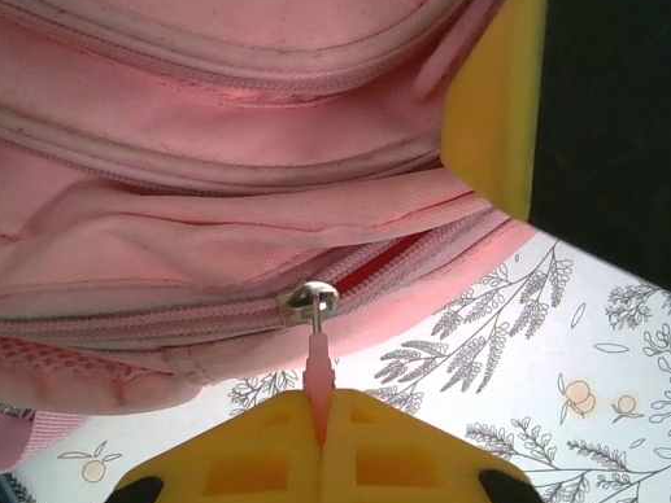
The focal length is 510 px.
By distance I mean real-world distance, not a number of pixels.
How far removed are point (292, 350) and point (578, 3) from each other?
0.356 ft

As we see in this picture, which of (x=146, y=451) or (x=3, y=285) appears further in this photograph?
(x=146, y=451)

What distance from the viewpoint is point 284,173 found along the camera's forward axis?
13.1 centimetres

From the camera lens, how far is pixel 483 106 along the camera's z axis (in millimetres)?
81

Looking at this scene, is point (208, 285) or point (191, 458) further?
point (208, 285)

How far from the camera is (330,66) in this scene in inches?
4.96

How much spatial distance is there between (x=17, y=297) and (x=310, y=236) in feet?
0.260

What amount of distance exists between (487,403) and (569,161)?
0.151m

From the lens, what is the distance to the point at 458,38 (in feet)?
0.447

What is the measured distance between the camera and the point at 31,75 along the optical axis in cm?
11.7

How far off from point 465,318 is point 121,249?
12.7 cm

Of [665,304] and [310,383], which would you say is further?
[665,304]

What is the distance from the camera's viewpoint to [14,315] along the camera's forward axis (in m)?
0.131

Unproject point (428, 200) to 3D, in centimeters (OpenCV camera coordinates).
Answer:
(2.3, -1.3, 12.8)

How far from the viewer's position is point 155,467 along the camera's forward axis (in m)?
0.066

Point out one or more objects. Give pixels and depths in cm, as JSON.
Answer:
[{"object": "metal zip slider", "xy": [310, 300], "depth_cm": 13.3}]

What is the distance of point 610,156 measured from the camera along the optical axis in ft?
0.206

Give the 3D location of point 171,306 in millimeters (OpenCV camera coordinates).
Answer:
(-44, 15, 135)
